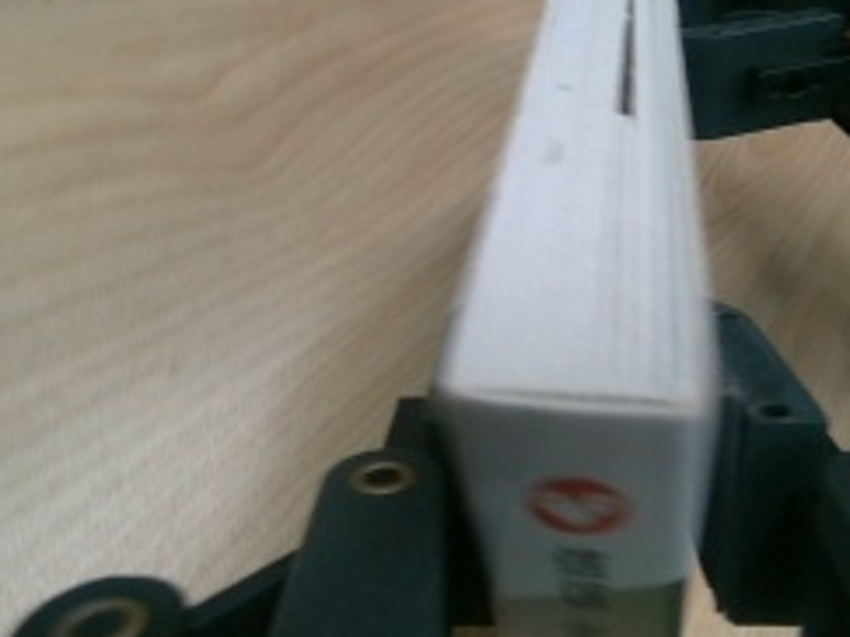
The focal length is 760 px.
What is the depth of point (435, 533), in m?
0.07
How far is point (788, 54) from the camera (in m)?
0.16
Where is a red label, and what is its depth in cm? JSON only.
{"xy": [578, 505], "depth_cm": 6.8}
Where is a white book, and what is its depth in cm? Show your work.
Position in the image: (578, 376)
Edge pixels: (456, 315), (708, 315)
Size in the image = 708 - 456 = 252 px
True size ≈ 2.2 cm
Depth = focal length × true size / size in the image = 760 × 2.2 / 252 = 6.6 cm
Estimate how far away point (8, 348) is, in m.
0.14
